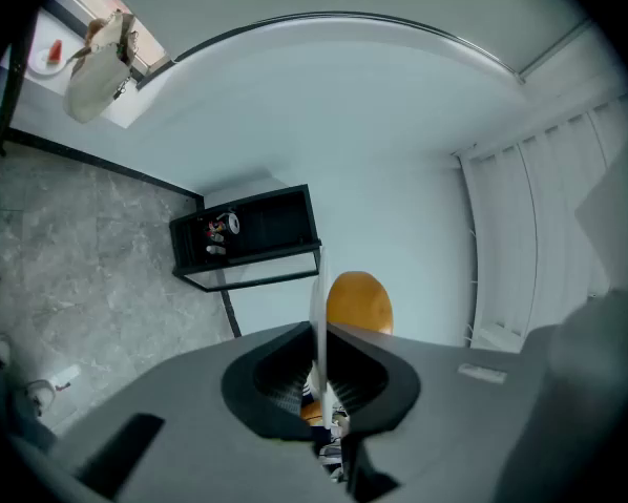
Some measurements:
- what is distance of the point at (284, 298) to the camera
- Estimated at 1.351 m.
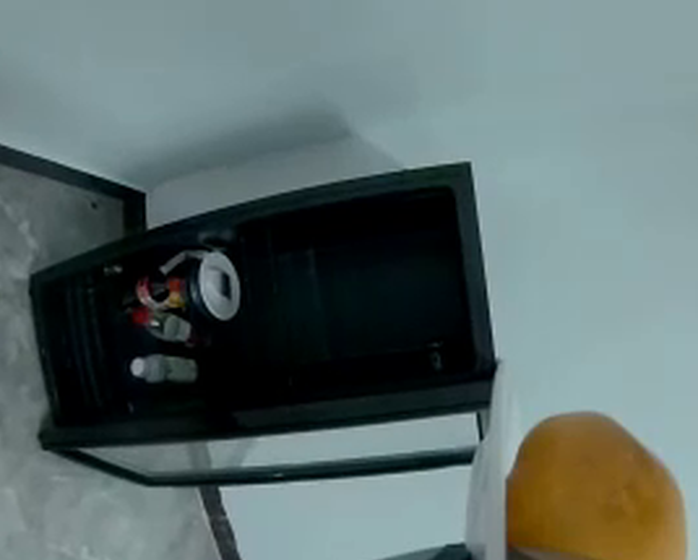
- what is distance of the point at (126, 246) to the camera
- Estimated at 0.817 m.
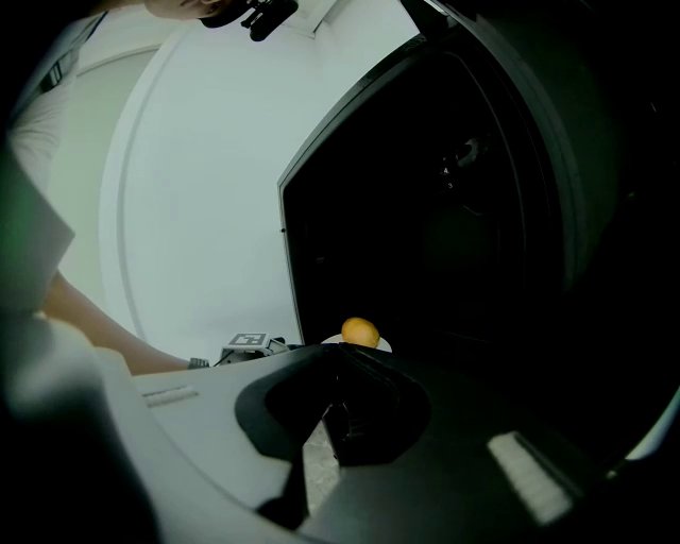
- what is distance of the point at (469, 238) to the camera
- Estimated at 0.278 m.
